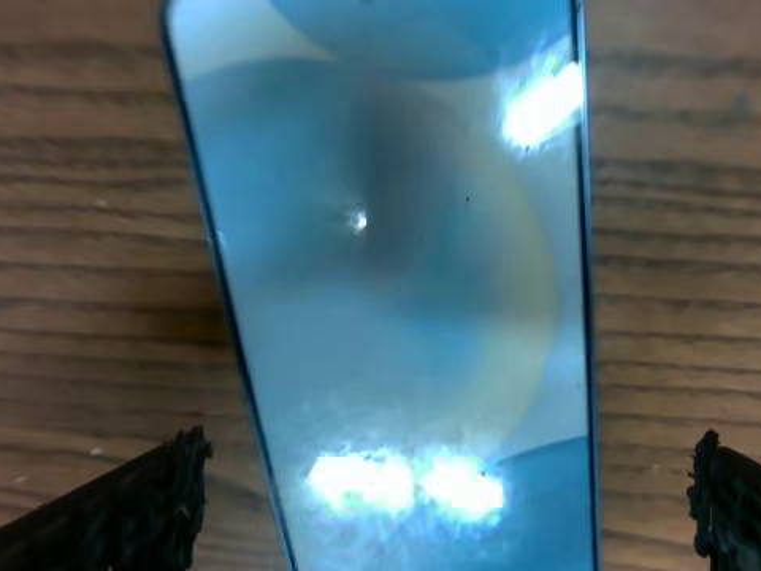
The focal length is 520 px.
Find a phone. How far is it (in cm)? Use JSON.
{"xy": [386, 124], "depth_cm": 10.0}
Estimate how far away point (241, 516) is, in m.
0.128
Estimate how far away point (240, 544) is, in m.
0.130
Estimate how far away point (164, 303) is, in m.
0.112
